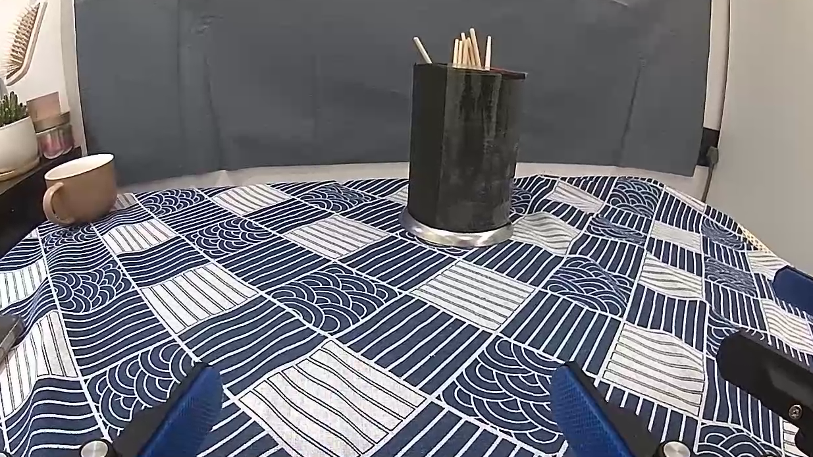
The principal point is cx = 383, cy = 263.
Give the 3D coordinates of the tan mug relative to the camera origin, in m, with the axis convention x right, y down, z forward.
[-0.356, -0.069, 0.374]

